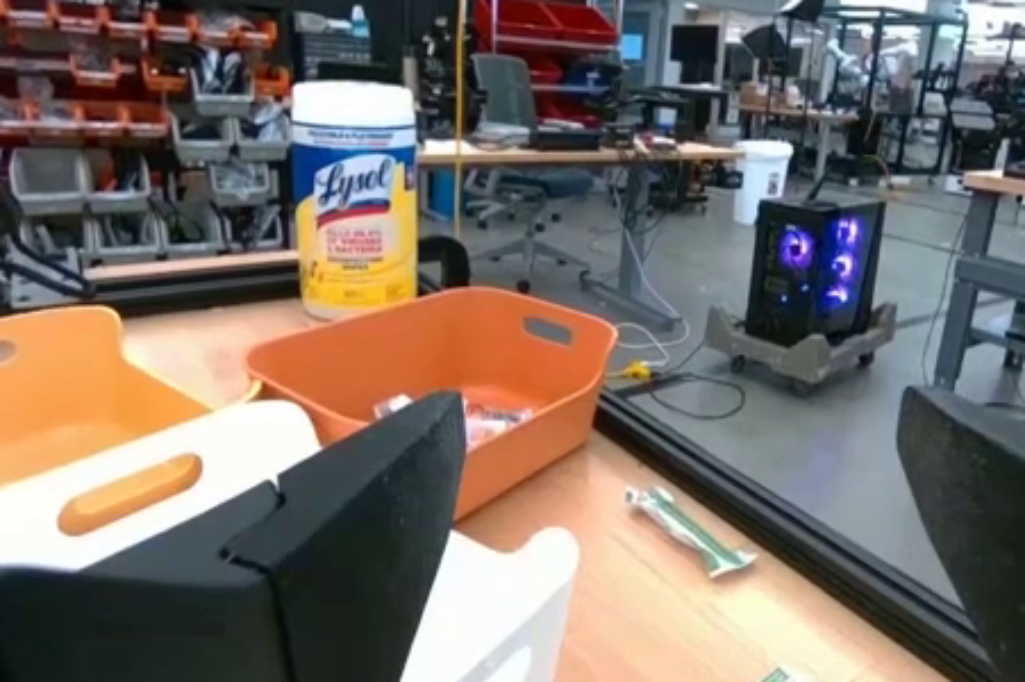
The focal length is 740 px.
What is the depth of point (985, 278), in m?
1.947
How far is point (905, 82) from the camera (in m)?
4.975
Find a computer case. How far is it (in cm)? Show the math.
Location: (819, 237)
Opposite edges: (807, 336), (822, 202)
Size in the image = √((822 - 807)² + (336 - 202)²) = 135 px
Real size ≈ 44.8 cm
Depth = focal length × real size / size in the image = 740 × 44.8 / 135 = 245.6 cm
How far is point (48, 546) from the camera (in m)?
0.261
